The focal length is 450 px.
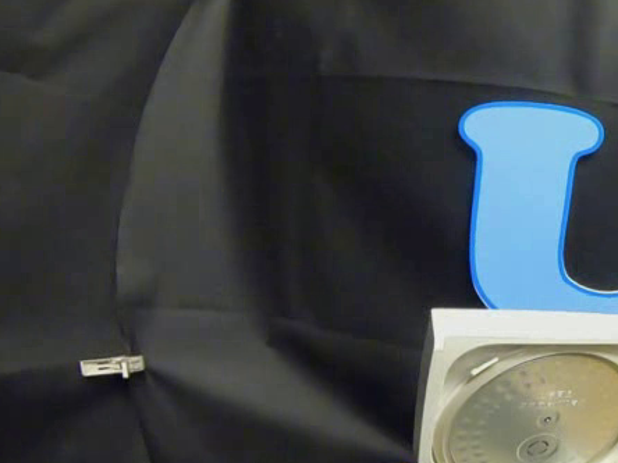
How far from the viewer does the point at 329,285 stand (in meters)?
0.636

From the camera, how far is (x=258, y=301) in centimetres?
70.9

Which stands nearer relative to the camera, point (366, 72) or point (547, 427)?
point (547, 427)

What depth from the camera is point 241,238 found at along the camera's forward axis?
69.6 centimetres

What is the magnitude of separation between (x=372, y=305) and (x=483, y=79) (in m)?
0.362

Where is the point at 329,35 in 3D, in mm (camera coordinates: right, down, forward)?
(-2, -310, 588)

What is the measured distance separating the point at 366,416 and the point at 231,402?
0.749ft

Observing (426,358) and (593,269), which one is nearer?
(426,358)

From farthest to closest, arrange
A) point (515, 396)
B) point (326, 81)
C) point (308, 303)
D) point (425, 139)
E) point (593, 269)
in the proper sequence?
point (308, 303), point (326, 81), point (425, 139), point (593, 269), point (515, 396)

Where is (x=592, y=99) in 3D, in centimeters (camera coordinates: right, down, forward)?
(29.7, -18.1, 40.5)

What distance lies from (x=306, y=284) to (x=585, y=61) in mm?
503

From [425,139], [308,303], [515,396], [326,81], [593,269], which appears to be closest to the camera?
[515,396]

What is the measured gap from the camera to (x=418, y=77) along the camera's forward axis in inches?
20.44

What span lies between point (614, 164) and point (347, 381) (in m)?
0.521

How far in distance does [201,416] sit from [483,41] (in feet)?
2.422

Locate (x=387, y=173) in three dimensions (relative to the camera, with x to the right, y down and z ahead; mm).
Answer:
(97, -83, 556)

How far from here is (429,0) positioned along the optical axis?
1.672ft

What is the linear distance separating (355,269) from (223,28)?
0.498m

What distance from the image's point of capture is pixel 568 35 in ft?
1.363

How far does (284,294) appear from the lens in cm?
68.7

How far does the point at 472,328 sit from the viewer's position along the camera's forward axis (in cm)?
30.3

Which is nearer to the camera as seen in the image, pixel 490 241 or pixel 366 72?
pixel 490 241

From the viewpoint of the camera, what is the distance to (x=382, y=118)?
551 mm
